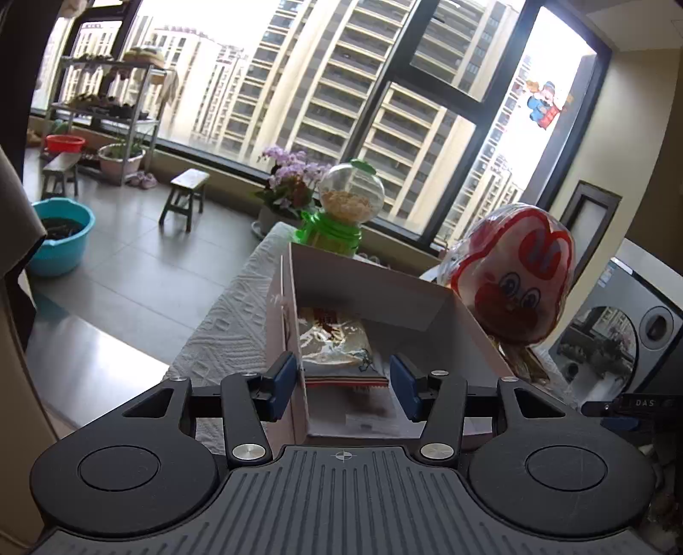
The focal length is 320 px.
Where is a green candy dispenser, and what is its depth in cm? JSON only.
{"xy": [352, 193], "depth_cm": 39.3}
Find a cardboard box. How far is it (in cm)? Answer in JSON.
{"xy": [411, 316], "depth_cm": 34.4}
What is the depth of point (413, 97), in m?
1.71
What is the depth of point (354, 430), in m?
0.21
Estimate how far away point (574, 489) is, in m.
0.04
